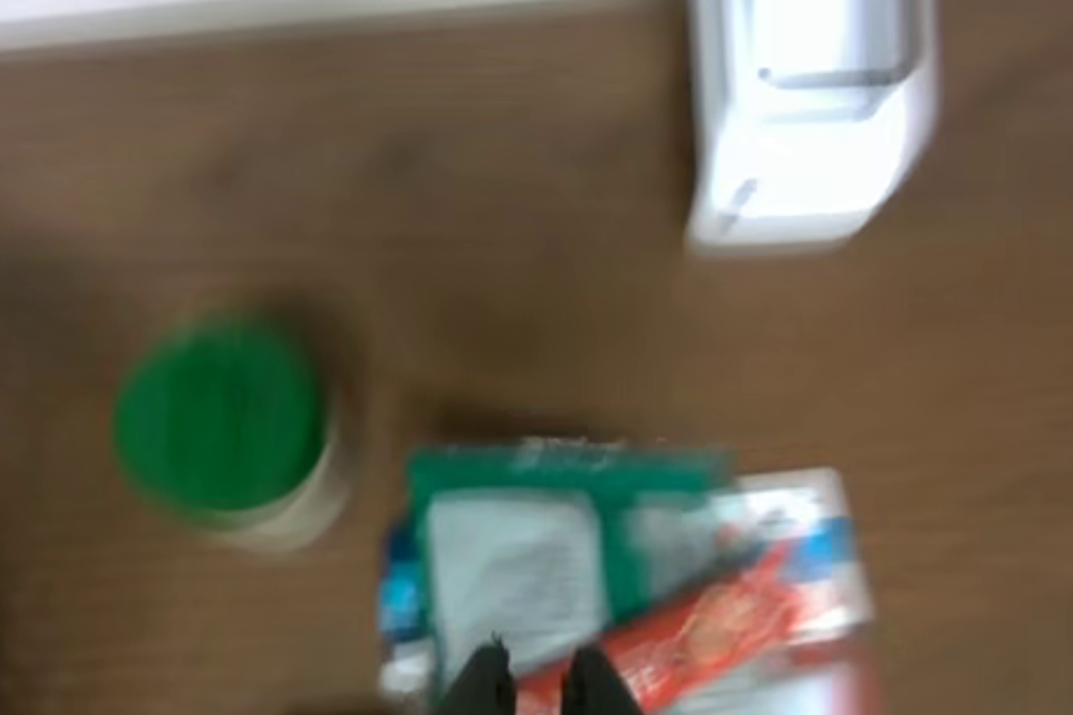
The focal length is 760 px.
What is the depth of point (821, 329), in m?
0.377
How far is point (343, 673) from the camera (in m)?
0.313
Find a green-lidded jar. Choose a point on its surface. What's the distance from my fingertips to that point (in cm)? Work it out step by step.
Where the fingertips would meet: at (534, 683), depth ≈ 9.5 cm
Green-lidded jar: at (228, 430), depth ≈ 24.1 cm
Forward = object depth - fingertip depth = 24.1 - 9.5 = 14.6 cm
Right of the fingertips ≈ -9.8 cm
Down from the fingertips ≈ -2.9 cm
Straight-line distance = √(forward² + right² + down²) = √(14.6² + (-9.8)² + (-2.9)²) = 17.8 cm
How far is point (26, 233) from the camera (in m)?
0.369
